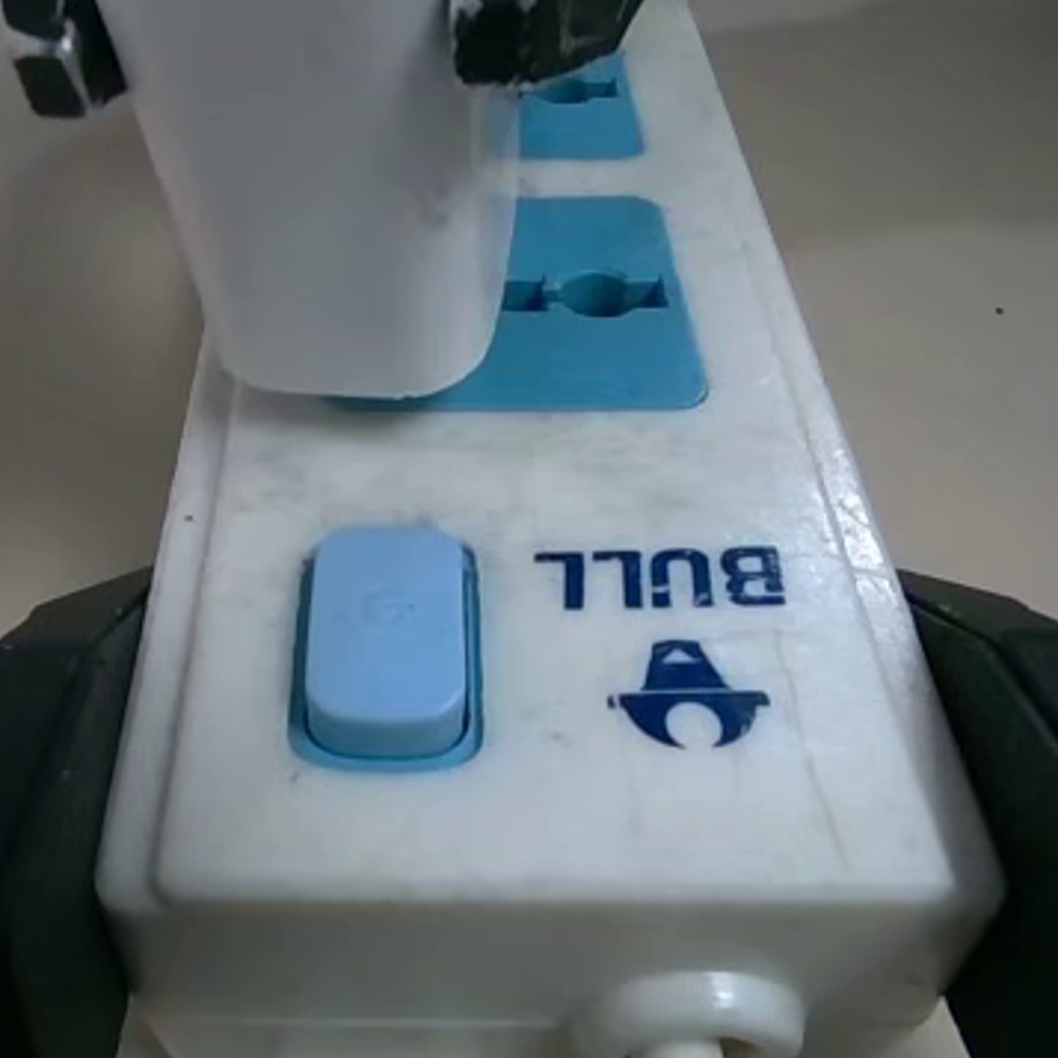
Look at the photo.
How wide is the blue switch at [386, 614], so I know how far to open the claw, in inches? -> ~0.5 in
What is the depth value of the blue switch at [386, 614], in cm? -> ~8.3 cm
